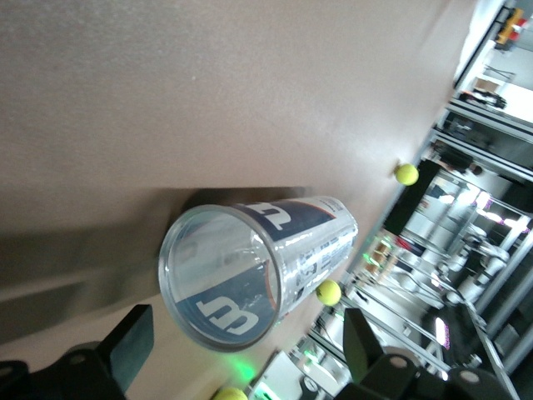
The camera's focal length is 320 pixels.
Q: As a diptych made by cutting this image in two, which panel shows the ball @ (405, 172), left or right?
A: Right
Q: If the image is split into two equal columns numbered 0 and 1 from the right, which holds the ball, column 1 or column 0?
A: Column 0
